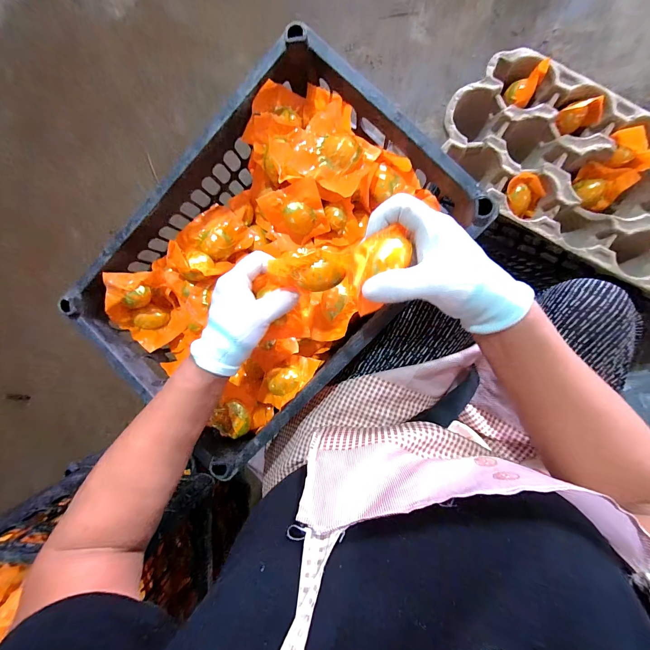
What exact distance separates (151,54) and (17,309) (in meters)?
1.111

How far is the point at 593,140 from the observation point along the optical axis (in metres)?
0.425

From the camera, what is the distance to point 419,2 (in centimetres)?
76.3

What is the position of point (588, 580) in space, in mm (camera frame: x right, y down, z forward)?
(155, 150, 172)

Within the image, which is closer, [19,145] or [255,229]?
[255,229]

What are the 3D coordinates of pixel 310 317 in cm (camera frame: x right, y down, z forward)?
(-2.0, -1.0, 39.0)

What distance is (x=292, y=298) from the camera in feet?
1.010

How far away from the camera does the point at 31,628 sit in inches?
7.48

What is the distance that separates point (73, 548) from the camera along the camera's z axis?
0.793 feet

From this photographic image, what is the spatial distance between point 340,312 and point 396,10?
915 mm

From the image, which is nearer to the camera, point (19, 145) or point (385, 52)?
point (385, 52)

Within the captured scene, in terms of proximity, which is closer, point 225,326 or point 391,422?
point 225,326

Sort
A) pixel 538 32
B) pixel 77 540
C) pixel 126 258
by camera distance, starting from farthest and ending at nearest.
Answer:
pixel 538 32
pixel 126 258
pixel 77 540

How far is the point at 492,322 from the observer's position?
0.254 metres

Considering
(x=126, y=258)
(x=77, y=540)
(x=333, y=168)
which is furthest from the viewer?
(x=126, y=258)

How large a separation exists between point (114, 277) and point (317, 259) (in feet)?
0.924

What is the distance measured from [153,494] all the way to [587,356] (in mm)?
469

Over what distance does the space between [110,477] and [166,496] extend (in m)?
0.057

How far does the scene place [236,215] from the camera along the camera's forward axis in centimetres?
43.2

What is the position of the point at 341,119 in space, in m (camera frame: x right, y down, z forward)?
(0.021, -0.253, 0.360)

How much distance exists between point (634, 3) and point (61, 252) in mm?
1981

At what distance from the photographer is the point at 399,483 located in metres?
0.218

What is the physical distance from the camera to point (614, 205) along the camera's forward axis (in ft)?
1.593
